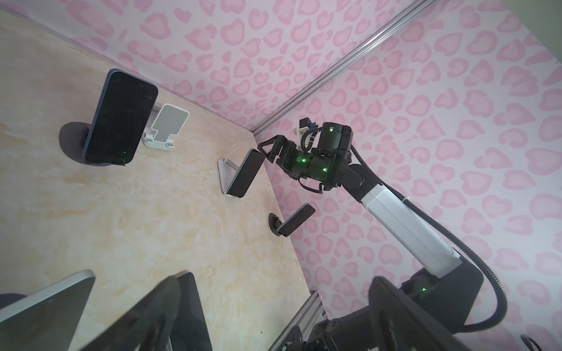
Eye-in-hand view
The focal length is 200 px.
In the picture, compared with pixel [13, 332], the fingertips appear higher.
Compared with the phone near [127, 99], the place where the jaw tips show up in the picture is lower.
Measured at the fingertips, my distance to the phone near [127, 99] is 0.348 meters.
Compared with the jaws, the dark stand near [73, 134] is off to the left.
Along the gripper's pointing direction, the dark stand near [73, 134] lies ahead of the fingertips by 0.277 meters.
